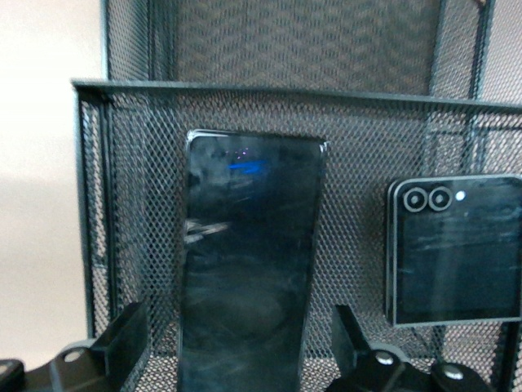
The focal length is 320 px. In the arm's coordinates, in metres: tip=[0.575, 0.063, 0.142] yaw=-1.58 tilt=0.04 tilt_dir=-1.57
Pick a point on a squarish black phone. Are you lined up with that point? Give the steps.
Squarish black phone: pixel (457, 254)
Spot straight below the gripper: (242, 304)
Gap right in the picture ~ 0.116 m
Gap up in the picture ~ 0.028 m
Picture right, in the arm's axes = (cos(yaw), sin(yaw)) = (cos(-1.58), sin(-1.58)) = (-0.009, -1.000)
Picture up, in the arm's axes = (-sin(yaw), cos(yaw)) = (1.000, -0.009)
Move = gap right * picture right + gap up * picture up = 0.116 * (-0.009, -1.000) + 0.028 * (1.000, -0.009) = (0.027, -0.116) m
New position = tip + move = (0.575, 0.063) + (0.027, -0.116) = (0.602, -0.053) m
Distance to move = sqrt(0.027**2 + (-0.116)**2) = 0.119 m
Lined up (within 0.02 m)? 0.119 >= 0.02, so no
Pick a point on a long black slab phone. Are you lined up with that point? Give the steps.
Long black slab phone: pixel (245, 261)
Spot straight below the gripper: (242, 304)
Gap right in the picture ~ 0.002 m
Gap up in the picture ~ 0.025 m
Picture right, in the arm's axes = (cos(yaw), sin(yaw)) = (cos(-1.58), sin(-1.58)) = (-0.009, -1.000)
Picture up, in the arm's axes = (-sin(yaw), cos(yaw)) = (1.000, -0.009)
Move = gap right * picture right + gap up * picture up = 0.002 * (-0.009, -1.000) + 0.025 * (1.000, -0.009) = (0.025, -0.002) m
New position = tip + move = (0.575, 0.063) + (0.025, -0.002) = (0.600, 0.061) m
Distance to move = sqrt(0.025**2 + (-0.002)**2) = 0.025 m
Lined up (within 0.02 m)? 0.025 >= 0.02, so no
